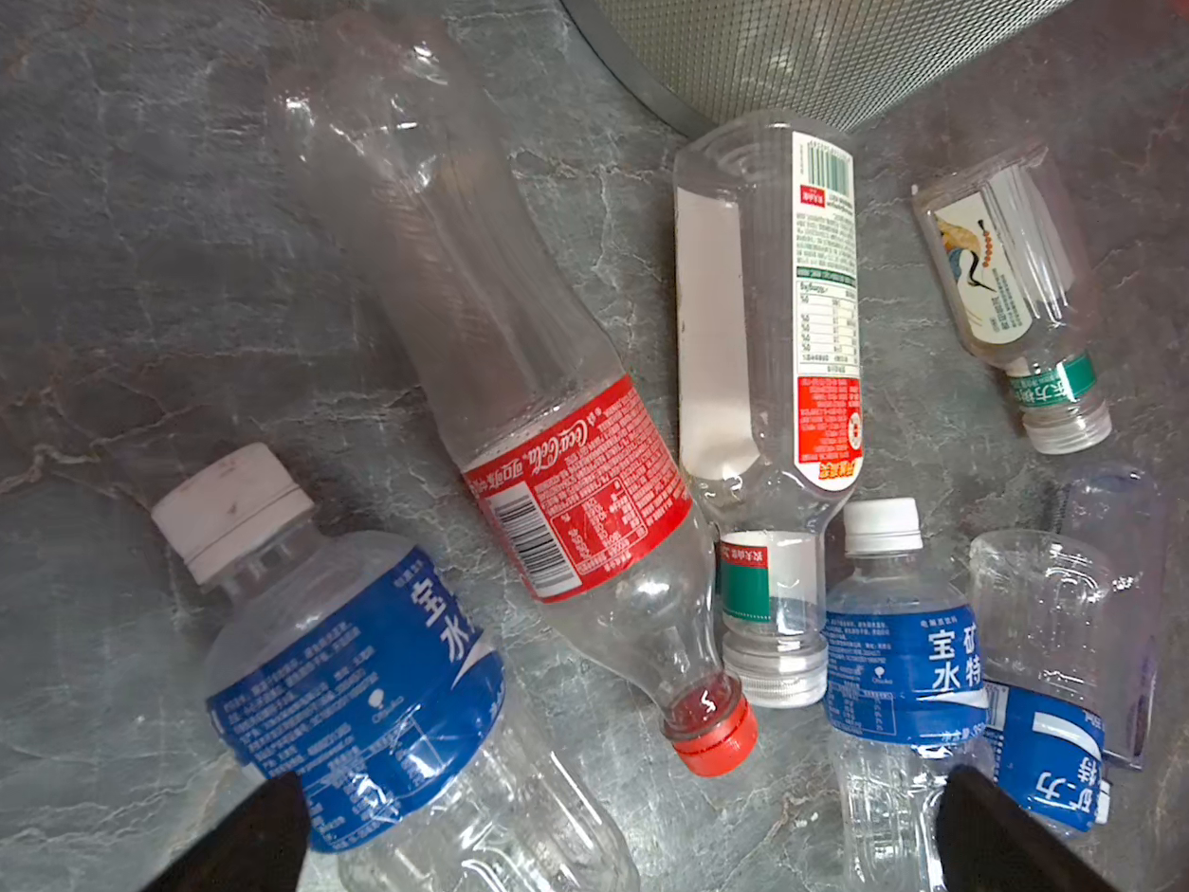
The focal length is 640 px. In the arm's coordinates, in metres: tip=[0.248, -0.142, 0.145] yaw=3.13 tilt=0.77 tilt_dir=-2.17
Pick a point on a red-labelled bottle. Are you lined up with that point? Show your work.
Red-labelled bottle: at (574, 496)
Going straight down, the gripper lands at: (471, 705)
Gap right in the picture ≈ 0.029 m
Gap up in the picture ≈ 0.050 m
Picture right, in the arm's axes = (cos(yaw), sin(yaw)) = (cos(3.13), sin(3.13)) = (-1.000, 0.012)
Picture up, in the arm's axes = (-sin(yaw), cos(yaw)) = (-0.012, -1.000)
Move = gap right · picture right + gap up · picture up = 0.029 · (-1.000, 0.012) + 0.050 · (-0.012, -1.000) = (-0.030, -0.050) m
Goal = tip + move = (0.248, -0.142) + (-0.030, -0.050) = (0.218, -0.192) m
Length of the move = √((-0.030)² + (-0.050)²) = 0.058 m
Lined up (within 0.02 m)? 0.058 ≥ 0.02, so no
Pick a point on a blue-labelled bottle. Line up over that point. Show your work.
Blue-labelled bottle: at (360, 674)
Going straight down, the gripper lands at: (471, 705)
Gap right in the picture ≈ -0.026 m
Gap up in the picture ≈ 0.010 m
Picture right, in the arm's axes = (cos(yaw), sin(yaw)) = (cos(3.13), sin(3.13)) = (-1.000, 0.012)
Picture up, in the arm's axes = (-sin(yaw), cos(yaw)) = (-0.012, -1.000)
Move = gap right · picture right + gap up · picture up = -0.026 · (-1.000, 0.012) + 0.010 · (-0.012, -1.000) = (0.026, -0.010) m
Goal = tip + move = (0.248, -0.142) + (0.026, -0.010) = (0.274, -0.152) m
Length of the move = √(0.026² + (-0.010)²) = 0.028 m
Lined up before moving (within 0.02 m)? 0.028 ≥ 0.02, so no
